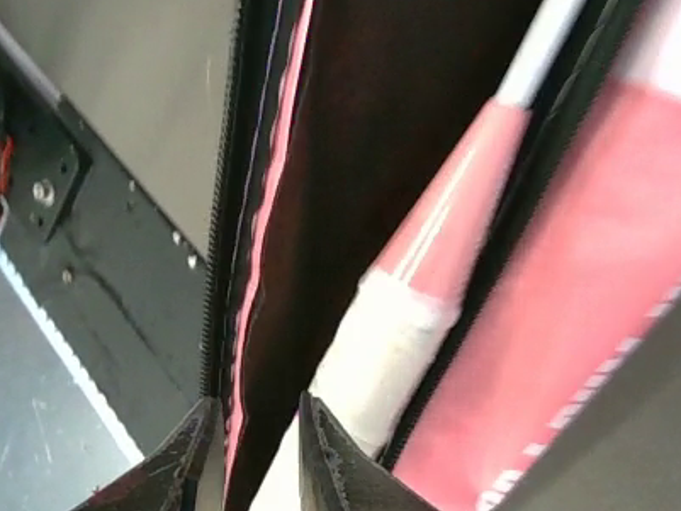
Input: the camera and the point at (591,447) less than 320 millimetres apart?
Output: yes
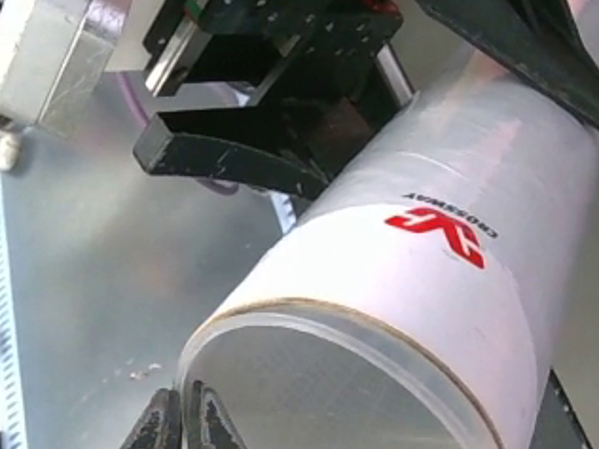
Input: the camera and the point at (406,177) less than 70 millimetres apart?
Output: no
